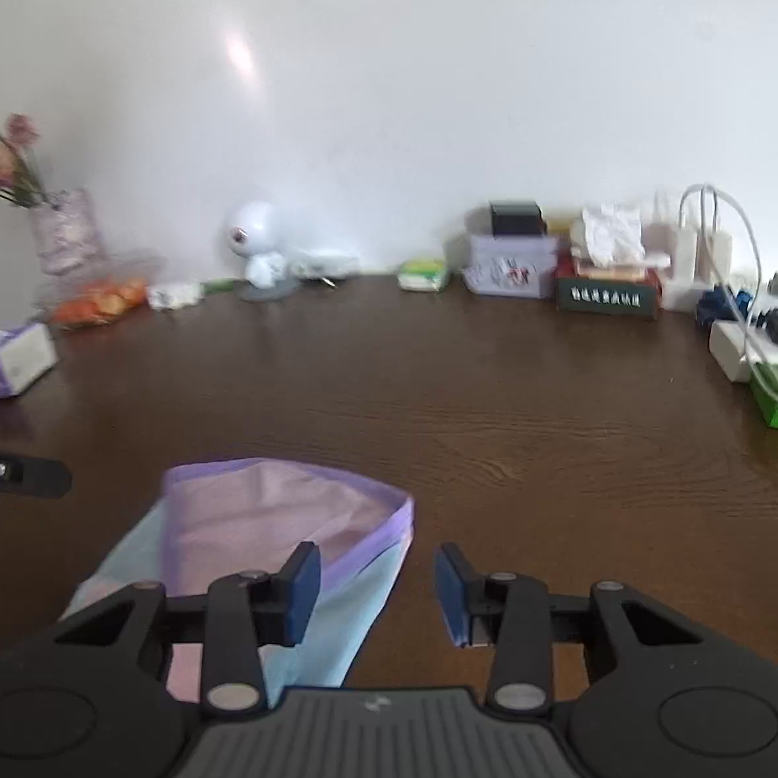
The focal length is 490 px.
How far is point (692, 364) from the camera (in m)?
0.34
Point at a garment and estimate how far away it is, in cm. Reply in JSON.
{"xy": [276, 522], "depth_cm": 26.2}
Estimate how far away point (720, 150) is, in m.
0.36
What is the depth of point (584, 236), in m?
0.41
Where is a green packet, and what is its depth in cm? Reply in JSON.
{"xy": [423, 276], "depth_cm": 54.1}
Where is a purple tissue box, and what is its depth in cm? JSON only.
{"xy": [3, 361], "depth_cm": 47.7}
